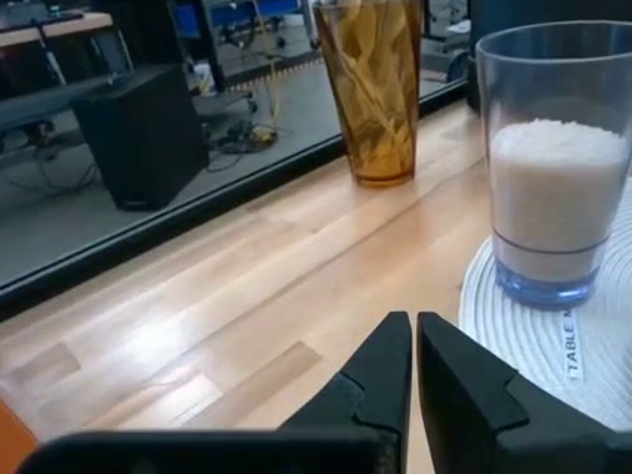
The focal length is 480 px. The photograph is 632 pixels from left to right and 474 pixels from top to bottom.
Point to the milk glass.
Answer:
(570, 155)

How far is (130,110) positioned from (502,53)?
224.5 cm

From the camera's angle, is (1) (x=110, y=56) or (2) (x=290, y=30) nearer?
(1) (x=110, y=56)

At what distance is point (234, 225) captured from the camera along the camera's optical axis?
42.8cm

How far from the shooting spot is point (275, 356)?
28.2 centimetres

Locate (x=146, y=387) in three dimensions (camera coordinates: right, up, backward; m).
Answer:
(-0.095, -0.086, -0.281)

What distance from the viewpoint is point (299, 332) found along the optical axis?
0.296 metres

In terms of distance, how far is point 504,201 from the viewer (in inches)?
9.84

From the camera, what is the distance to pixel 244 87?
12.751ft

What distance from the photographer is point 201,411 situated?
0.258m

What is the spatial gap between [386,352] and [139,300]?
0.309 metres

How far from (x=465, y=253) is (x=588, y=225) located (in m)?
0.109

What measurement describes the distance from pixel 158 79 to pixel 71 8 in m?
0.956

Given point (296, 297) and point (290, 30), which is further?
point (290, 30)

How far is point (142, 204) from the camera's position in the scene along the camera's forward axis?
2.461m

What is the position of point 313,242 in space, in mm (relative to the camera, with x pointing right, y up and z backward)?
(-1, -5, -382)

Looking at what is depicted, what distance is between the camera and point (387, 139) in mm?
421

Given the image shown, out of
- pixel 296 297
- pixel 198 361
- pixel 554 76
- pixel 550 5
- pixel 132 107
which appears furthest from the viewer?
pixel 132 107
